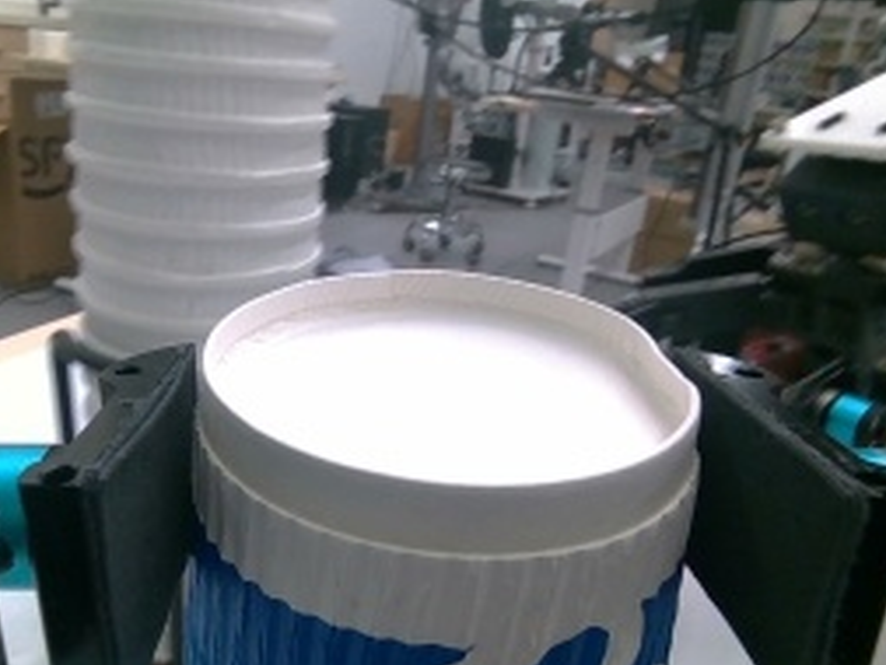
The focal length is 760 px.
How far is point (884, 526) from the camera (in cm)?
6.7
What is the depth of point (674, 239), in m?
3.279
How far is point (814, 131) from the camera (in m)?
0.265
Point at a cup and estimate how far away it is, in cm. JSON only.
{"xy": [443, 551], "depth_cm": 7.1}
